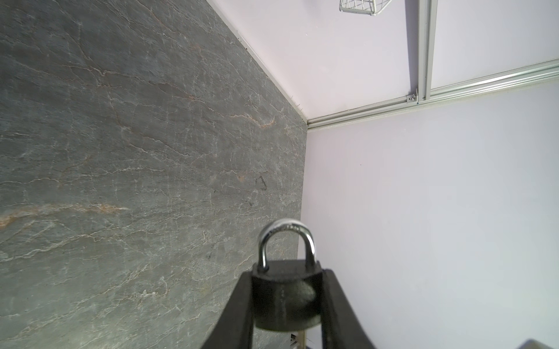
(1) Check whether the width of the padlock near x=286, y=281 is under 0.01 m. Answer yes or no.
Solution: No.
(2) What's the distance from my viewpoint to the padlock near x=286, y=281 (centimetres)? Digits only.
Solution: 7.9
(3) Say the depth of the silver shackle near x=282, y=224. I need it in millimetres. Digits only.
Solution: 83
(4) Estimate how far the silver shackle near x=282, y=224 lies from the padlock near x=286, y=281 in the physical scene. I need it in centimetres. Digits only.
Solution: 2.1
